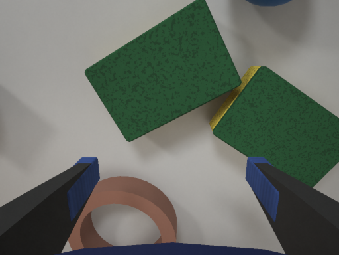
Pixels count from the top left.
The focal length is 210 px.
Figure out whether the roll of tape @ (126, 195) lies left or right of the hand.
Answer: Left
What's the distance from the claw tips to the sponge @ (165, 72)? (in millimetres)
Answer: 64 millimetres
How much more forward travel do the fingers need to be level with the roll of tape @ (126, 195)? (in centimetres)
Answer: 4.9 centimetres
